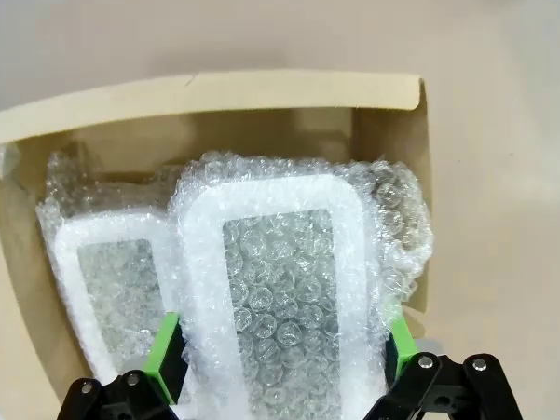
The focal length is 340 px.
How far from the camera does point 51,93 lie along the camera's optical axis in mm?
180

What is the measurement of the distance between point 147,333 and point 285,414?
3.24 inches

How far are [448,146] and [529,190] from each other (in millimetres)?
99

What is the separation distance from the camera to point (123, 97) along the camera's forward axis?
10.6cm

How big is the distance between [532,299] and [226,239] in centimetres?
31.5

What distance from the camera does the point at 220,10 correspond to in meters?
0.182

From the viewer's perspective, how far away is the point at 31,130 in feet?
0.340

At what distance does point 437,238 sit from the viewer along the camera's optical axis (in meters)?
0.232

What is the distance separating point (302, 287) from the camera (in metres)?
0.124

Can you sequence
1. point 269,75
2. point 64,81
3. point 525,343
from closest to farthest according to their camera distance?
point 269,75
point 64,81
point 525,343

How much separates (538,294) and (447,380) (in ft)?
0.900

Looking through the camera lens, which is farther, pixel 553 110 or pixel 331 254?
pixel 553 110

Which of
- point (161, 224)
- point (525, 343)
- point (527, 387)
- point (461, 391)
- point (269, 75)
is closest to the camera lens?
point (461, 391)

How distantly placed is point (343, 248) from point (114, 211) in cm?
10.7

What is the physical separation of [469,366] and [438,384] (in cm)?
1.2

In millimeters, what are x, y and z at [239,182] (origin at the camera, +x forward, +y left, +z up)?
(121, 15, 10)

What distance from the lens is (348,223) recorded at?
0.400 feet

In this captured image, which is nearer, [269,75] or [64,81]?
[269,75]

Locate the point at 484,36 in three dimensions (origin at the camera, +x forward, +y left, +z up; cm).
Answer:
(20.0, -15.6, 13.3)

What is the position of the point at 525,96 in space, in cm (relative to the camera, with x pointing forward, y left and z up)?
(21.4, -20.0, 9.4)

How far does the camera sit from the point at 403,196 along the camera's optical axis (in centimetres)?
12.6

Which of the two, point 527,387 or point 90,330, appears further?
point 527,387

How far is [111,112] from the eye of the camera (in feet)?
0.350
